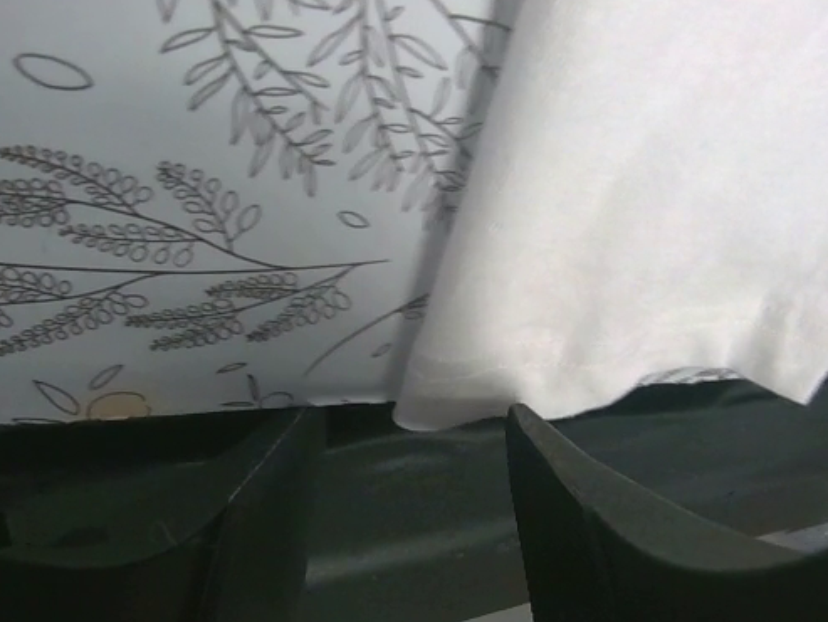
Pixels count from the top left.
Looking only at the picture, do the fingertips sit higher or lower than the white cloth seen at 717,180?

Lower

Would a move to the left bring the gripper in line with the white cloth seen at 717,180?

No

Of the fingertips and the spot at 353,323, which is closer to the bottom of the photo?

The fingertips

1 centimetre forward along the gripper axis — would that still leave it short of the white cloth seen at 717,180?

Yes

